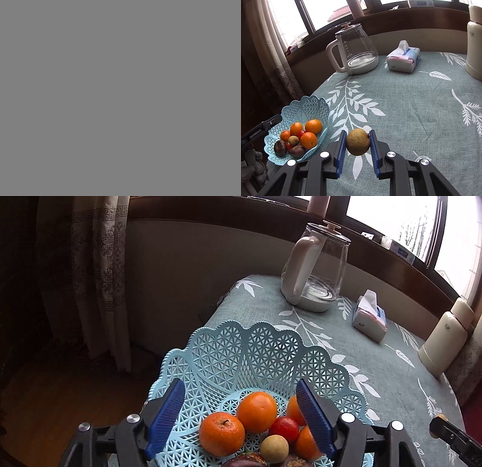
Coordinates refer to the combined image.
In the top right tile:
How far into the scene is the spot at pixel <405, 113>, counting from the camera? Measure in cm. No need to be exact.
Around 23cm.
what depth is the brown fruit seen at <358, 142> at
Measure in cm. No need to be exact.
Around 10cm.
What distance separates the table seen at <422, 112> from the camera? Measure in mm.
Around 211mm.
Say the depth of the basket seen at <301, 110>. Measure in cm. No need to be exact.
Around 31cm.
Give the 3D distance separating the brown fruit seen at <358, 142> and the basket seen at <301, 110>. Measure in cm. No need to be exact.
Around 28cm.
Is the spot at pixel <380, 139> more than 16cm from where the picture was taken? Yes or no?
Yes.
